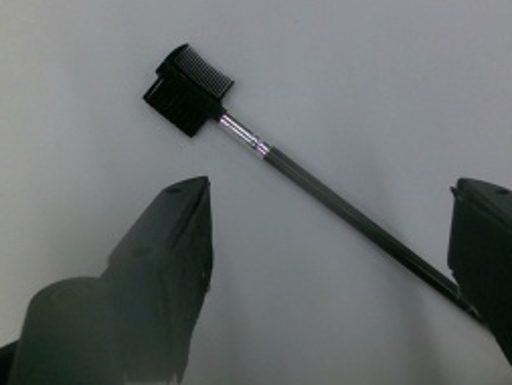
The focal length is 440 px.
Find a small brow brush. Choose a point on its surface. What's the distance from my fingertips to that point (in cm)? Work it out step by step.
Where the fingertips would meet: at (327, 207), depth ≈ 11.2 cm
Small brow brush: at (185, 96), depth ≈ 15.4 cm
Forward = object depth - fingertip depth = 15.4 - 11.2 = 4.2 cm
Right of the fingertips ≈ -4.7 cm
Down from the fingertips ≈ -3.6 cm
Total distance = sqrt(forward^2 + right^2 + down^2) = sqrt(4.2^2 + (-4.7)^2 + (-3.6)^2) = 7.3 cm
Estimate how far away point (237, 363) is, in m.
0.15
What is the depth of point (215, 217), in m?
0.16
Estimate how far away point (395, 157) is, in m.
0.15
